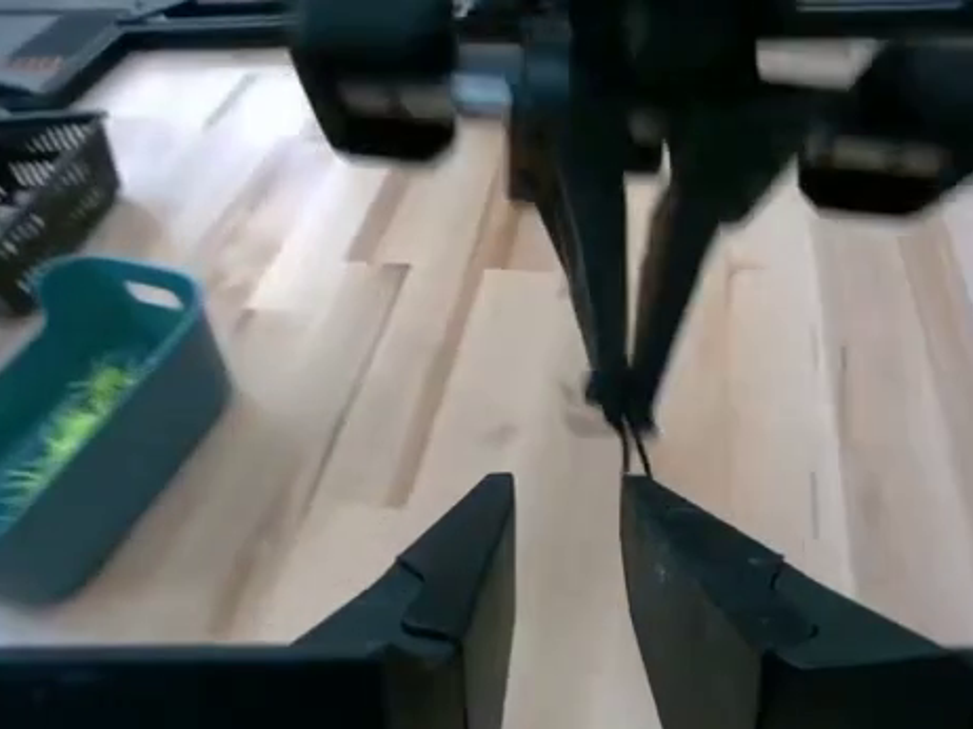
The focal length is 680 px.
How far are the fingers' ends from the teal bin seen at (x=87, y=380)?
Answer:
about 13.0 inches
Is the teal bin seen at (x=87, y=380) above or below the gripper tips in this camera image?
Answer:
above
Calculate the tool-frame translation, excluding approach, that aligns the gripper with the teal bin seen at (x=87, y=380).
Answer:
left: 9.0 inches and down: 2.4 inches
